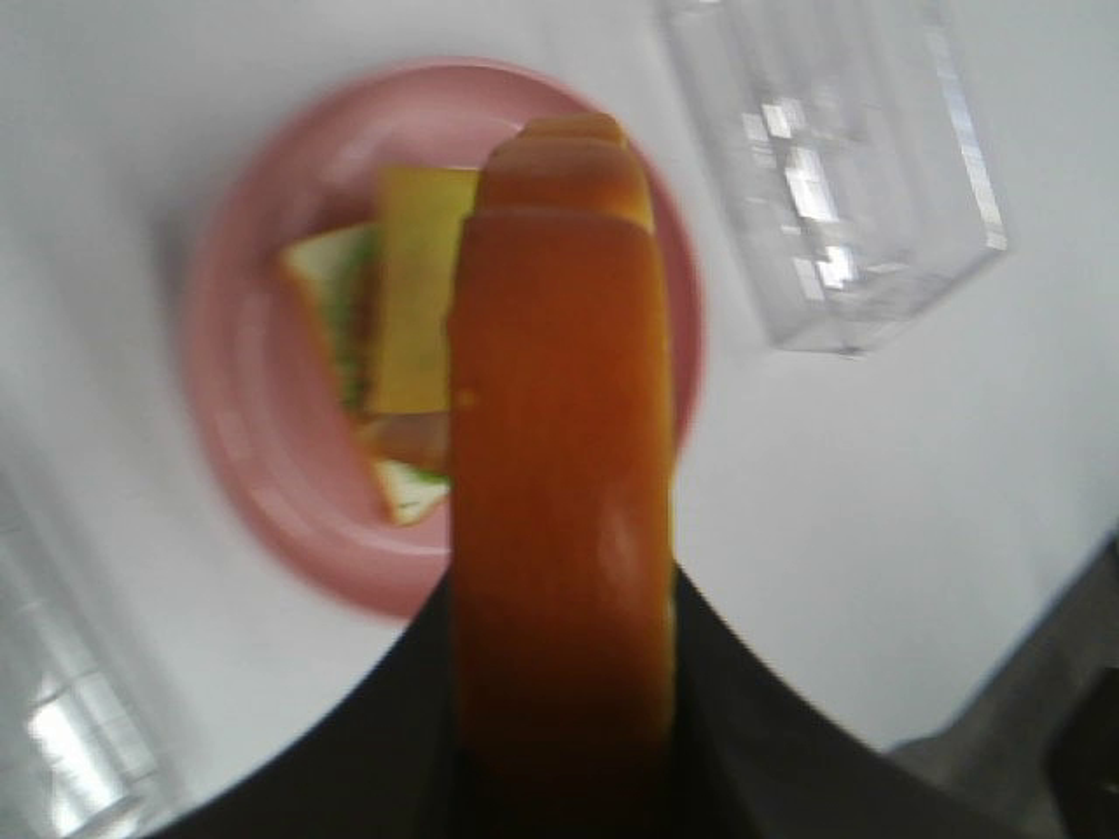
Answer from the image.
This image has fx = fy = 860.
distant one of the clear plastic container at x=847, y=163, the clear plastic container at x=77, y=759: the clear plastic container at x=847, y=163
